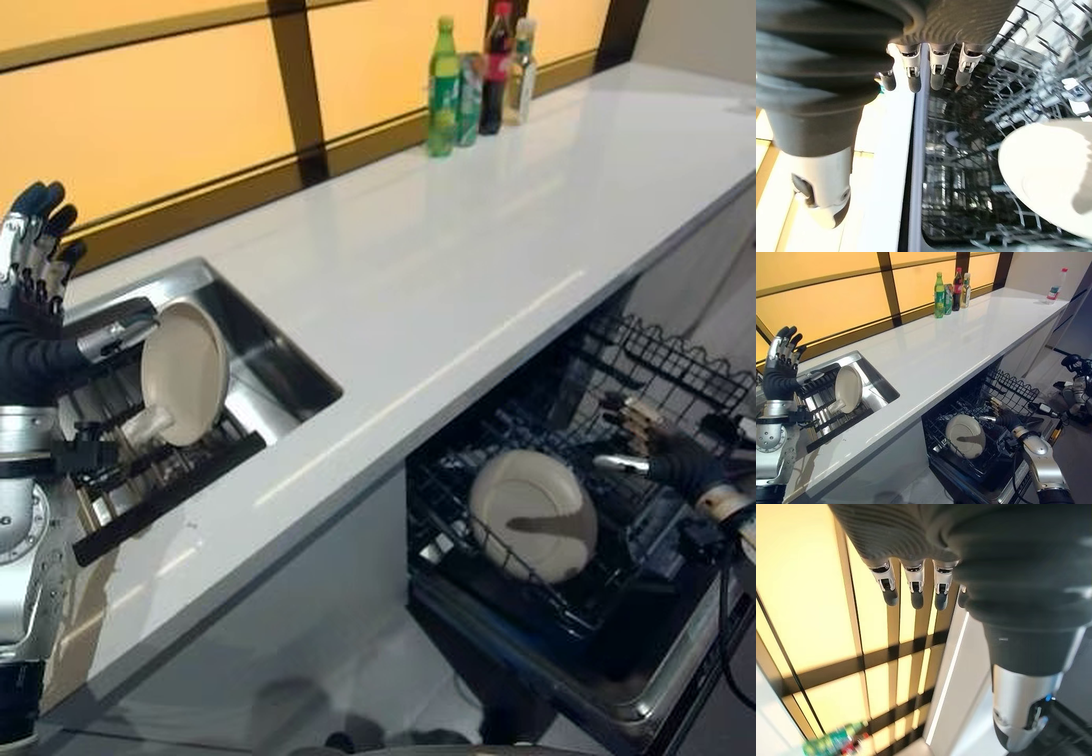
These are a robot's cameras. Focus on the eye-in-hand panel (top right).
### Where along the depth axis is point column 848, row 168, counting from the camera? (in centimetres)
That's 7.2 cm.

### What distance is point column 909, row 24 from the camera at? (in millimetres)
63 mm from the camera.

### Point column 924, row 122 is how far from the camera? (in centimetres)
About 24.1 cm.

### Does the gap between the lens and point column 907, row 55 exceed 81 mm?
Yep.

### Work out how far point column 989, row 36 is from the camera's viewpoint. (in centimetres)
Around 8.1 cm.

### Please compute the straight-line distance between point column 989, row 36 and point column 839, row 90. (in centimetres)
About 7.4 cm.

